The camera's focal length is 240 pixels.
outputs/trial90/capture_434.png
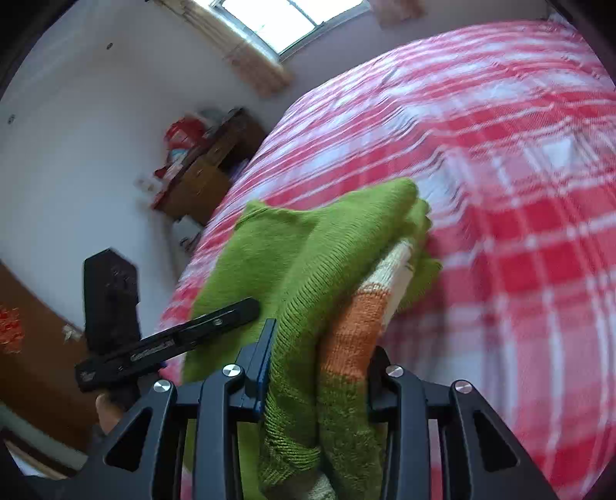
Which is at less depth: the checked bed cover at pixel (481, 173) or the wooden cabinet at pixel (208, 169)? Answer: checked bed cover
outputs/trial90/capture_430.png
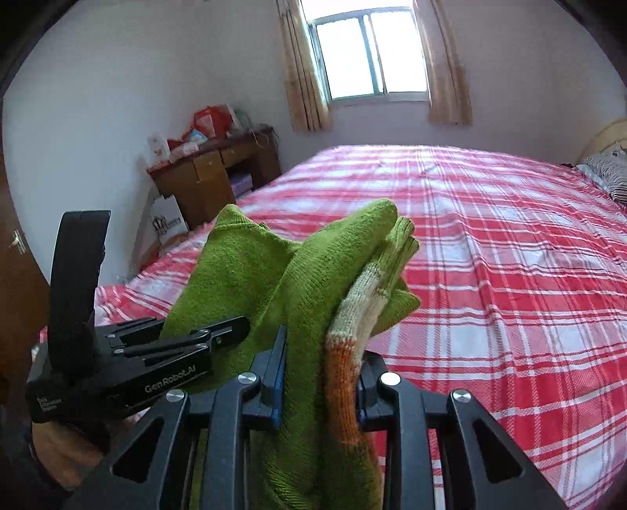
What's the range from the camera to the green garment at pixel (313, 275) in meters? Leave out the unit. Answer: 0.101
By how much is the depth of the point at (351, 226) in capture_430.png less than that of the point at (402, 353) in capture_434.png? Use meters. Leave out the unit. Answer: 0.025
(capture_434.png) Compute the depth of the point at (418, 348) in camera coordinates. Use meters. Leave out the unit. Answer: 0.134
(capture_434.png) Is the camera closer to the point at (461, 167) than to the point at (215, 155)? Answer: yes
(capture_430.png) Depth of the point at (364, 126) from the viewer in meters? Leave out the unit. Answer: 1.886
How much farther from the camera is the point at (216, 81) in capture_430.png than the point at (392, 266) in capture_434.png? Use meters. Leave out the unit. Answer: 1.807
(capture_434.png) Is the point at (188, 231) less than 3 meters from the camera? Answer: yes
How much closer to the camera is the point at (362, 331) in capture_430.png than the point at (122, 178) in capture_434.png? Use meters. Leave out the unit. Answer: 1.394
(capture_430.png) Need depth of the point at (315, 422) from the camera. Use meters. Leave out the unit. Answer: 0.079
